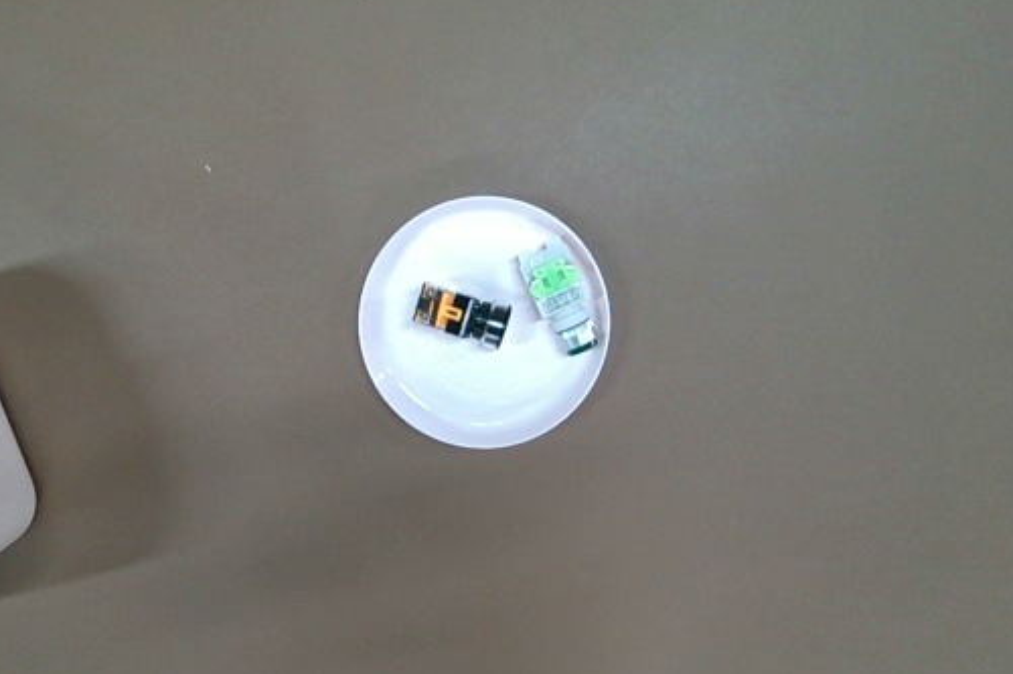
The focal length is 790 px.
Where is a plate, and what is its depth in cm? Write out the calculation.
Position in the image: (479, 413)
Edge pixels: (357, 322), (610, 322)
Apparent size = 610 - 357 = 253 px
True size ≈ 18.5 cm
Distance from the camera = focal length * true size / apparent size = 790 * 18.5 / 253 = 57.8 cm
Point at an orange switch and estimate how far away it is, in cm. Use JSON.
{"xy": [462, 316], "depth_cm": 55.6}
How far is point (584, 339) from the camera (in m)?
0.561
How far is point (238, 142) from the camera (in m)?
0.575
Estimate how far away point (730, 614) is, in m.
0.630
